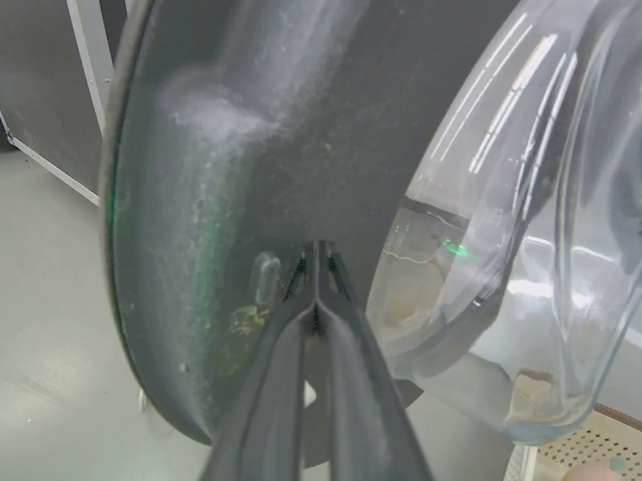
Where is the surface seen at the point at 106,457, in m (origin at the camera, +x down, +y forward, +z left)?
(0.340, 0.500, 0.334)

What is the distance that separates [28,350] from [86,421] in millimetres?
208

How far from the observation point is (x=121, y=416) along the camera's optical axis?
0.547 metres

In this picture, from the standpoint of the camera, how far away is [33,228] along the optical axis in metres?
0.899

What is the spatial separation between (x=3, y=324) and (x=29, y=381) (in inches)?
6.82

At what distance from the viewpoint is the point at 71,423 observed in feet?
1.706

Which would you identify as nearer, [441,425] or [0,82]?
[441,425]

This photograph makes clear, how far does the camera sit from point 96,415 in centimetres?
53.9

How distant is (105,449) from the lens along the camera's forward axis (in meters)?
0.508

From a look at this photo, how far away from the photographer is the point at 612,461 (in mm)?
464

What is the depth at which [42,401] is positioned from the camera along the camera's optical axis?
1.769 feet

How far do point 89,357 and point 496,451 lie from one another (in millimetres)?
750

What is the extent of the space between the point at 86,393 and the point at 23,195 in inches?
33.17

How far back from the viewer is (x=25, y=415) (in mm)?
517

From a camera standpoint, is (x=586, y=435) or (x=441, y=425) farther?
(x=441, y=425)

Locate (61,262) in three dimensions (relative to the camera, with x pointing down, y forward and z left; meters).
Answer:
(0.056, 0.798, 0.647)

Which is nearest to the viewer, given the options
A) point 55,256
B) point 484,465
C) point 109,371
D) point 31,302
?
point 484,465
